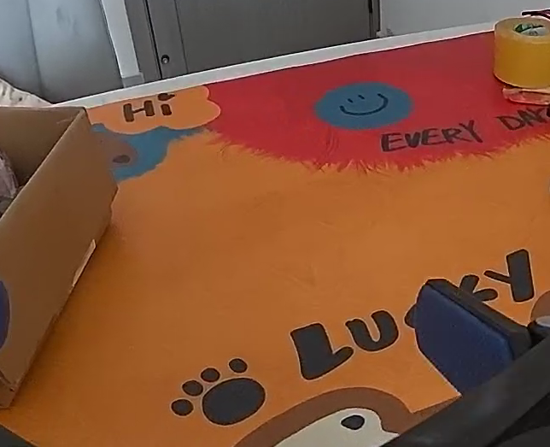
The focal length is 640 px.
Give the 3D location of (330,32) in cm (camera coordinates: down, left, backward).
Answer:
(-66.6, -20.2, -217.9)

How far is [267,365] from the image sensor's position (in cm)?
37.7

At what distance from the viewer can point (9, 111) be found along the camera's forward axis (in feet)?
1.47

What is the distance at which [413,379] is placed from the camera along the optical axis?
14.07 inches

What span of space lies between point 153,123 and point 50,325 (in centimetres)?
28.0

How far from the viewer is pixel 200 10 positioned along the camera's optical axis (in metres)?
2.02

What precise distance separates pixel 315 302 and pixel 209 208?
13.1cm

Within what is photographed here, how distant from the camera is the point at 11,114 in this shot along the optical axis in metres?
0.45

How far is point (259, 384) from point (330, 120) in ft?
0.96

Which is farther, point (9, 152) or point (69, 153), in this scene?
point (9, 152)

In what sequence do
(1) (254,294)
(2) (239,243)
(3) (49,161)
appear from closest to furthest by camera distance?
1. (3) (49,161)
2. (1) (254,294)
3. (2) (239,243)

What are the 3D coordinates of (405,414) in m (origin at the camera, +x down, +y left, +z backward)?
(0.107, -0.073, -0.340)

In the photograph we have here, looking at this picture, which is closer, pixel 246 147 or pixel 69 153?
pixel 69 153

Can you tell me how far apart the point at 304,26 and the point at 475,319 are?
2.15 meters

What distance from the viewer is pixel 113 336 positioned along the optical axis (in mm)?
403

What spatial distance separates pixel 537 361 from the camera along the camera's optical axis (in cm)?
8.3

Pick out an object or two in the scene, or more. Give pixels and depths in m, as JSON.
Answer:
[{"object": "table", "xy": [275, 232], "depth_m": 0.471}]

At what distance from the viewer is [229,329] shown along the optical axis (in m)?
0.40
